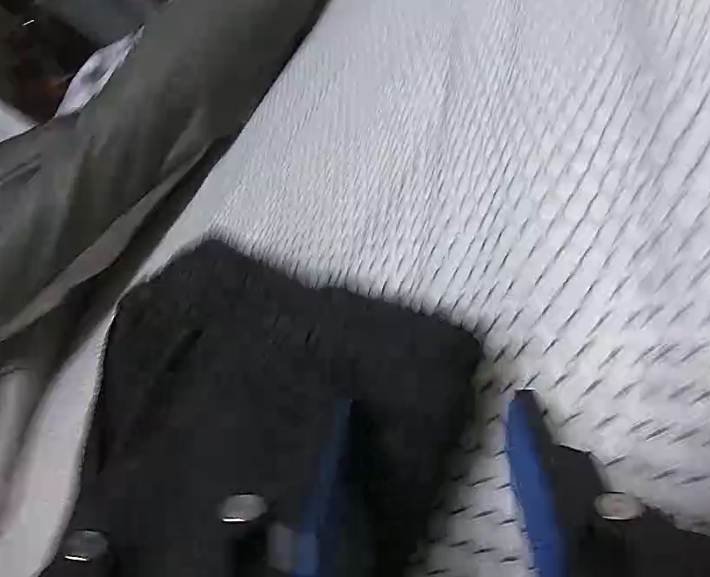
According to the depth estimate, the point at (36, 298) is 0.617 metres from the camera.
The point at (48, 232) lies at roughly 0.559 metres from the camera.
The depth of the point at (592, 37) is 0.195 metres.
